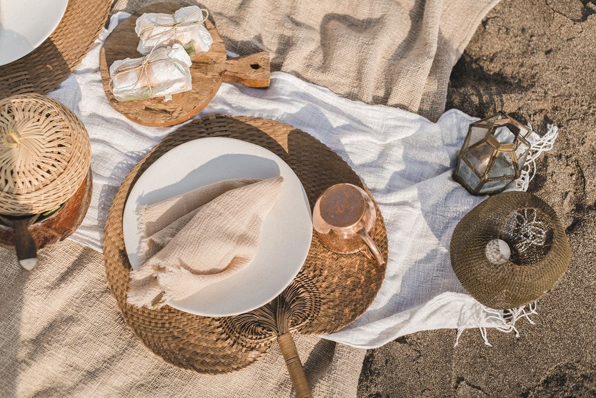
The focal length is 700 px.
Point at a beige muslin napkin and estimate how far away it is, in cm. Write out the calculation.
Location: (199, 238)
Endpoints: (127, 298), (281, 176)
Size in the image = √((281 − 127)² + (298 − 176)²) = 196 px
Real size ≈ 26.9 cm
Depth = focal length × real size / size in the image = 700 × 26.9 / 196 = 96.1 cm
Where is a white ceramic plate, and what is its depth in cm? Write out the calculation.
Location: (274, 228)
Endpoints: (168, 151), (288, 284)
Size in the image = √((288 − 168)² + (284 − 151)²) = 179 px
Real size ≈ 25.8 cm
Depth = focal length × real size / size in the image = 700 × 25.8 / 179 = 100.9 cm
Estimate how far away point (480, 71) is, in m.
1.309
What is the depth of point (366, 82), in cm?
123.0
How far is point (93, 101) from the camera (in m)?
1.160
